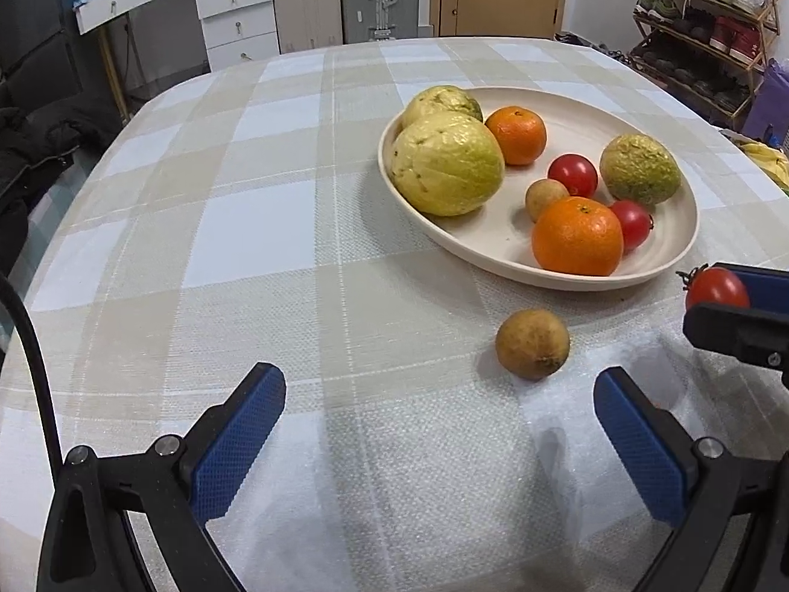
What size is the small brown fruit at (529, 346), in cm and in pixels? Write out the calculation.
Actual span ≈ 3.1 cm
Edge pixels: (509, 372), (556, 315)
Span in the image = √((556 − 509)² + (372 − 315)²) = 74 px
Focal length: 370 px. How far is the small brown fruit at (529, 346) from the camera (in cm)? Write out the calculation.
Depth = focal length × actual span / span in the image = 370 × 3.1 / 74 = 15.5 cm
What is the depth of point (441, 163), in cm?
18.5
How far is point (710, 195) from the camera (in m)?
0.274
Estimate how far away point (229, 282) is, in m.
0.190
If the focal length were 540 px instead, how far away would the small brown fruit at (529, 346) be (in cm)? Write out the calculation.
Depth = focal length × actual span / span in the image = 540 × 3.1 / 74 = 22.6 cm
